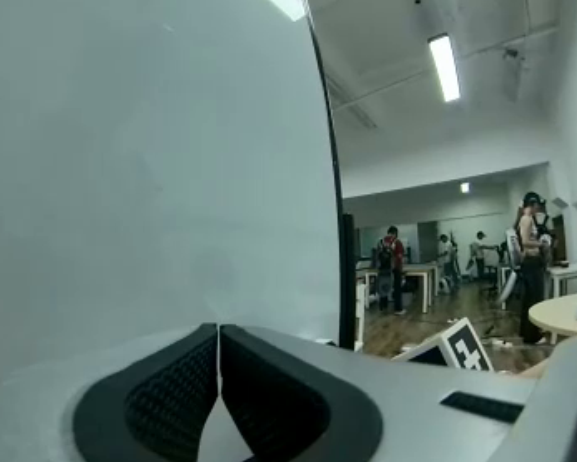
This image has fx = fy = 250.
Q: What is the Euclidean distance between the point at (426, 54) and the board @ (15, 147), in centimetres? Roughly is fine.
A: 407
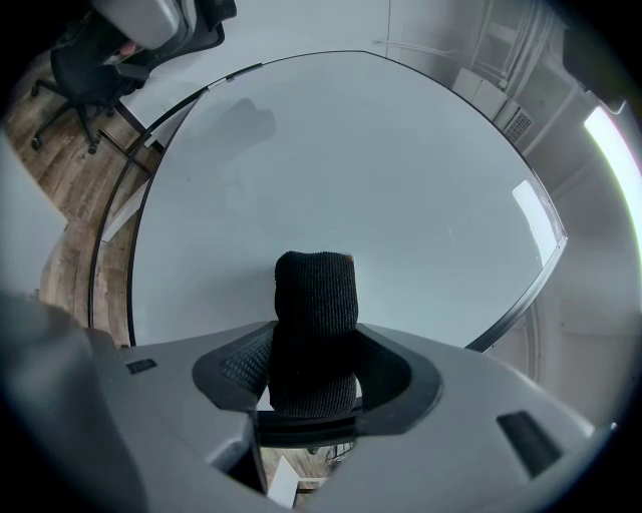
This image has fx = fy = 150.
Q: What is the Euclidean distance between the black cloth @ (315, 322) and the point at (224, 194), in centimetres? Roughly is fine.
A: 19
